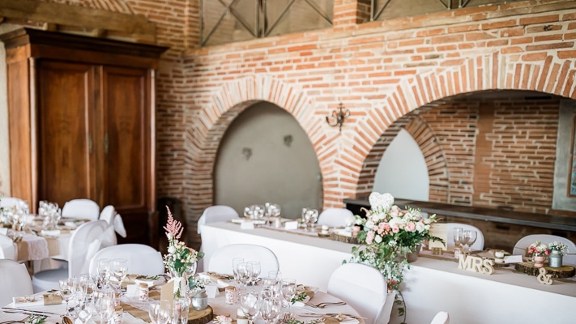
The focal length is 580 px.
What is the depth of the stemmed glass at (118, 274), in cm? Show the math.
Endpoints: (119, 258), (119, 289)
True size ≈ 16.9 cm
Size in the image = 289 − 258 = 31 px
Distance from the camera = focal length × true size / size in the image = 580 × 16.9 / 31 = 316.2 cm
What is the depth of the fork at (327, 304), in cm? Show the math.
Endpoints: (305, 306), (344, 302)
True size ≈ 22.1 cm
Size in the image = √((344 − 305)² + (306 − 302)²) = 39 px
Distance from the camera = focal length × true size / size in the image = 580 × 22.1 / 39 = 328.7 cm
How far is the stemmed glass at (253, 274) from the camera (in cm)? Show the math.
Endpoints: (250, 260), (253, 285)
True size ≈ 13.8 cm
Size in the image = √((253 − 250)² + (285 − 260)²) = 25 px
Distance from the camera = focal length × true size / size in the image = 580 × 13.8 / 25 = 320.2 cm
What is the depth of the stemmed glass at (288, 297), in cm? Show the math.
Endpoints: (288, 278), (288, 312)
True size ≈ 17.9 cm
Size in the image = 312 − 278 = 34 px
Distance from the camera = focal length × true size / size in the image = 580 × 17.9 / 34 = 305.4 cm
